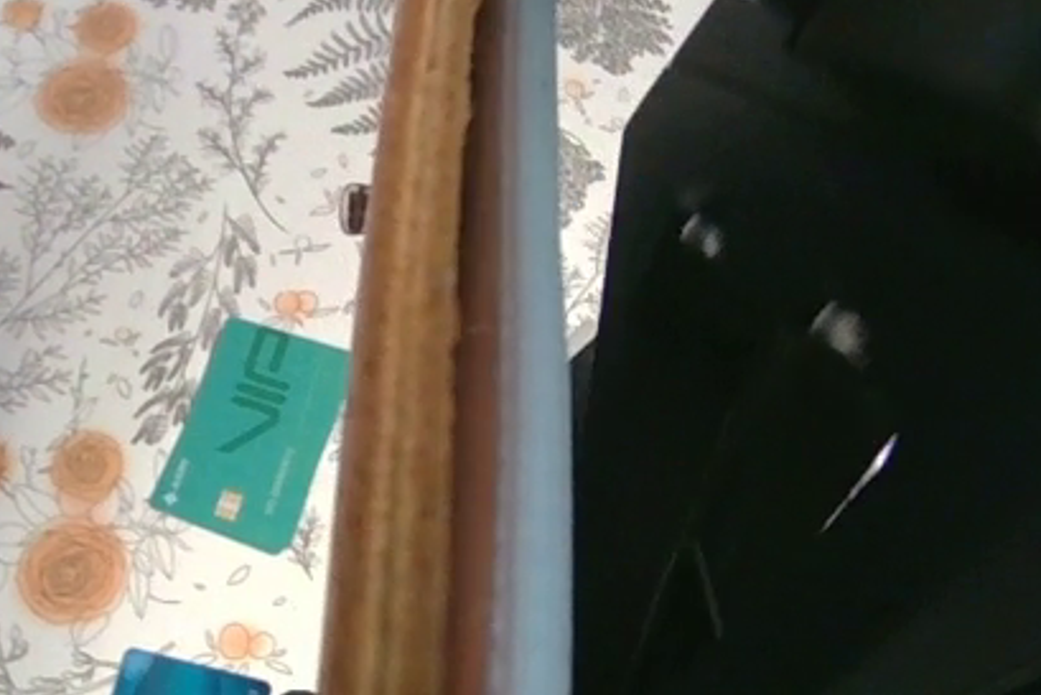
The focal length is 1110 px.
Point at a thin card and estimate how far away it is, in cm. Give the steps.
Location: (237, 479)
Opposite edges: (216, 532), (294, 336)
Size in the image = sqrt((294 - 216)^2 + (532 - 336)^2) = 211 px
Real size: about 8.5 cm
Distance from the camera = focal length * real size / size in the image = 1110 * 8.5 / 211 = 44.7 cm
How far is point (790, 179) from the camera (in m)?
0.09
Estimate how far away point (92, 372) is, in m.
0.44
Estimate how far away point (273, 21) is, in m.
0.52
